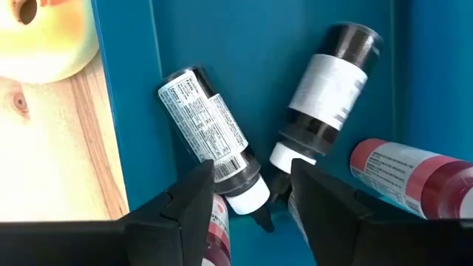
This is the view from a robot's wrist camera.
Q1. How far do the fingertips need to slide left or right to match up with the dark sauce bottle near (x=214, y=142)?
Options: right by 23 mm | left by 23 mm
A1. left by 23 mm

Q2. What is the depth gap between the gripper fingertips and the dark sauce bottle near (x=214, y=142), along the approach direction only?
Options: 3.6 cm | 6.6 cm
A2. 3.6 cm

